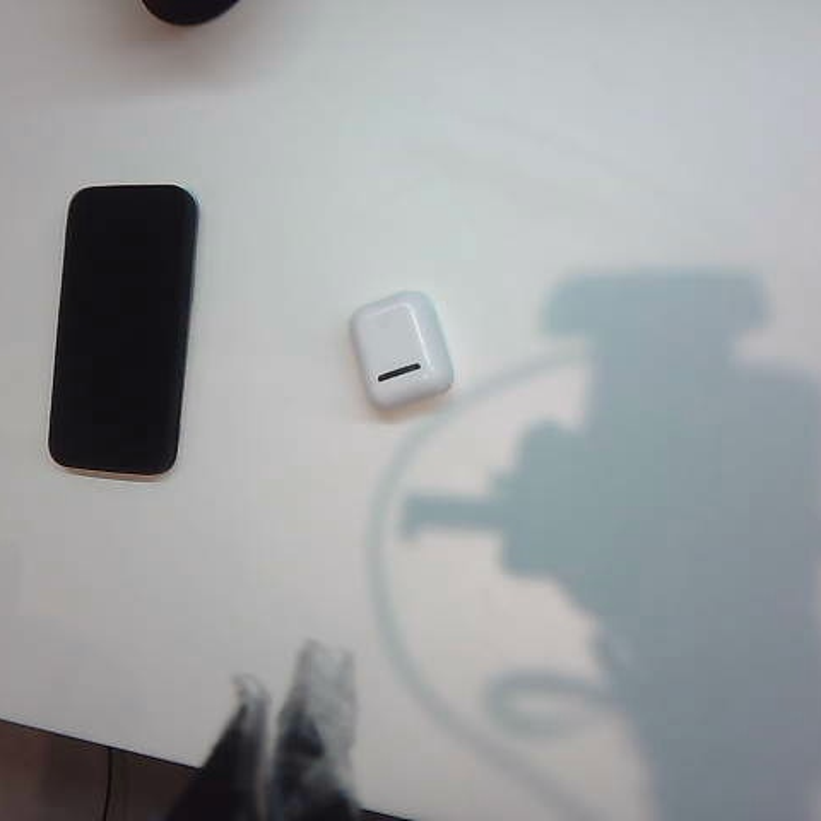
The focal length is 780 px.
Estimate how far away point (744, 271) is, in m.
0.350
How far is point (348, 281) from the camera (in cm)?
41.2
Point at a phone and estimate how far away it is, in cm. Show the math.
Location: (127, 272)
Opposite edges: (110, 470), (135, 186)
Span in pixels = √((135 - 110)² + (470 - 186)²) = 285 px
Physical span ≈ 16.3 cm
Distance from the camera = focal length × physical span / span in pixels = 780 × 16.3 / 285 = 44.6 cm
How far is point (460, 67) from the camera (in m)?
0.401
